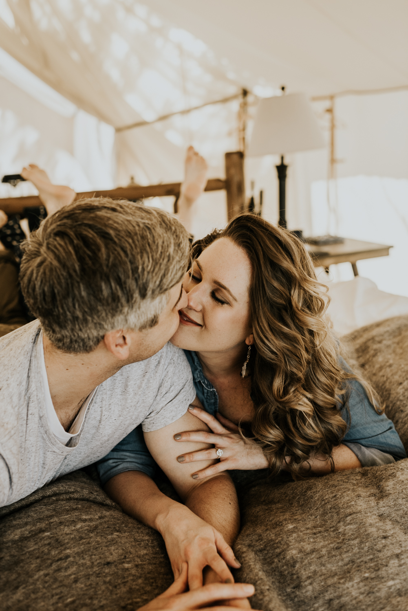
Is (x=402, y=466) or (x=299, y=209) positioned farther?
(x=299, y=209)

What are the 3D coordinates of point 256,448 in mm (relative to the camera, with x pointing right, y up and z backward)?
(128, -350, -1175)

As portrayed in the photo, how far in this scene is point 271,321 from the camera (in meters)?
1.17

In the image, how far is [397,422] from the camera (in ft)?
4.07

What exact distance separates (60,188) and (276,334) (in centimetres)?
124

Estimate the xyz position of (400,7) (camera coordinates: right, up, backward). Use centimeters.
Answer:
(90, 137, -220)

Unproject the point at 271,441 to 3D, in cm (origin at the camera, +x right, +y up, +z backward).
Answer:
(16, -33, -116)

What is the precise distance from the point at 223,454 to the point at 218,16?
8.69 ft

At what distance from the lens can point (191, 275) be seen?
1.25 meters

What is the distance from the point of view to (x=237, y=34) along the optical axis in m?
2.98

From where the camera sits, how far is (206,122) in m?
4.56

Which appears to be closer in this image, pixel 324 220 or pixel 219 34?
pixel 219 34

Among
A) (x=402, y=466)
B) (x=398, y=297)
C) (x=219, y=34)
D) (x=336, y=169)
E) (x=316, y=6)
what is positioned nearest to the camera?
(x=402, y=466)

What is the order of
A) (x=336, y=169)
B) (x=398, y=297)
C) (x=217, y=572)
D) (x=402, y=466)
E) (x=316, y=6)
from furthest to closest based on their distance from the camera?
(x=336, y=169)
(x=316, y=6)
(x=398, y=297)
(x=402, y=466)
(x=217, y=572)

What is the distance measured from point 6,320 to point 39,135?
3.81m

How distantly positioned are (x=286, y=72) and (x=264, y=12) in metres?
0.92

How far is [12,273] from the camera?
1988mm

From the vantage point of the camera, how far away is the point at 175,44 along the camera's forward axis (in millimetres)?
3631

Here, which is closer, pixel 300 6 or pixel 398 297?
pixel 398 297

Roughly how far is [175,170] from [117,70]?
3.65ft

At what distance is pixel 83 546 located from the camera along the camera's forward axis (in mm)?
849

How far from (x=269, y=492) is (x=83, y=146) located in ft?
16.6

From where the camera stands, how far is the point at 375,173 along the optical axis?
156 inches
